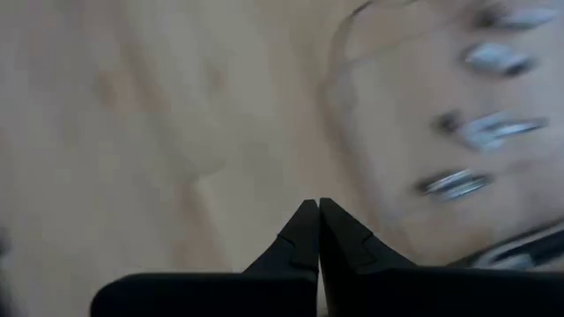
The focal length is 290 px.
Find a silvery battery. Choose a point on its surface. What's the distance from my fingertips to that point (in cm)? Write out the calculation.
Where the fingertips would meet: pixel (312, 209), depth ≈ 10.9 cm
Silvery battery: pixel (490, 57), depth ≈ 25.3 cm
Forward = object depth - fingertip depth = 25.3 - 10.9 = 14.4 cm
Right of the fingertips ≈ 17.2 cm
Down from the fingertips ≈ -11.0 cm
Straight-line distance = sqrt(forward^2 + right^2 + down^2) = sqrt(14.4^2 + 17.2^2 + (-11.0)^2) = 25.0 cm
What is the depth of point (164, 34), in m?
0.24
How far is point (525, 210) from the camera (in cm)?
26.3
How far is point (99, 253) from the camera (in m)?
0.25
